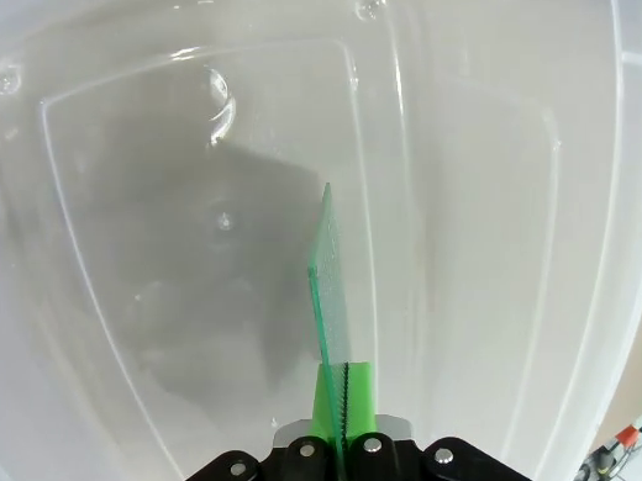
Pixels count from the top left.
Is the cloudy box seen at (499, 149) less than 22 cm out from the lens? Reply YES or NO.

YES

The cloudy box seen at (499, 149) to the point at (54, 412), how far, in cm?

21.8 cm

Depth comparison between the point at (532, 1) and the point at (305, 341): which is farther?

The point at (305, 341)

